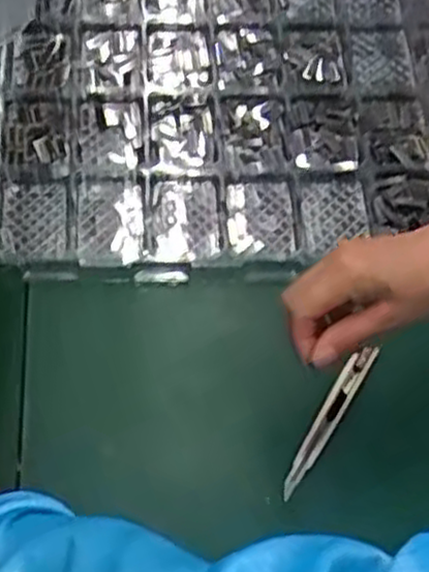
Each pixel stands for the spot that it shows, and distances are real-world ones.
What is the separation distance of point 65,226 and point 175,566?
1.426 ft

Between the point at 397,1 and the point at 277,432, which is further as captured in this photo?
the point at 397,1

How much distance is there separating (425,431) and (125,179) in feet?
1.263

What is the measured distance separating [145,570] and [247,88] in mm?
571

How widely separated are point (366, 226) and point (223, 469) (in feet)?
0.923

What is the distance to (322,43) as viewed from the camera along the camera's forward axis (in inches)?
33.69

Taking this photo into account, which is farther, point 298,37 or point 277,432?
point 298,37

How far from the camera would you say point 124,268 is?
70.0 centimetres

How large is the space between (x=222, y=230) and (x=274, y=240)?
1.95 inches

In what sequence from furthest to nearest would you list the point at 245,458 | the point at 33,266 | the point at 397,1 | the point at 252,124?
1. the point at 397,1
2. the point at 252,124
3. the point at 33,266
4. the point at 245,458

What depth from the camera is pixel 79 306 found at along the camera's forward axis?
69.7 centimetres

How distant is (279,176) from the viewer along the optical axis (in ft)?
2.534

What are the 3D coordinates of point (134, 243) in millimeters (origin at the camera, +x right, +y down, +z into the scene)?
(-75, -39, 730)

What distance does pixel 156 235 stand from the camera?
2.406 feet

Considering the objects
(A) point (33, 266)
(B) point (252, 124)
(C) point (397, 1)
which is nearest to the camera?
(A) point (33, 266)

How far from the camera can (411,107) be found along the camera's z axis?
82.3cm

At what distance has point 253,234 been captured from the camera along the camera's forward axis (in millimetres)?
746

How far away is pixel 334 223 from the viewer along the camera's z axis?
29.72 inches

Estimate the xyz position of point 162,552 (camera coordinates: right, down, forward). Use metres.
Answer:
(-0.025, 0.132, 0.378)

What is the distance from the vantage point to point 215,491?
1.991ft

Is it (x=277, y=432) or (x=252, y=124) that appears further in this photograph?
(x=252, y=124)

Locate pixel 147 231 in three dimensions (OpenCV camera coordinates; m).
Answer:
(-0.063, -0.051, 0.736)

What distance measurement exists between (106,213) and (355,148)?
253 millimetres
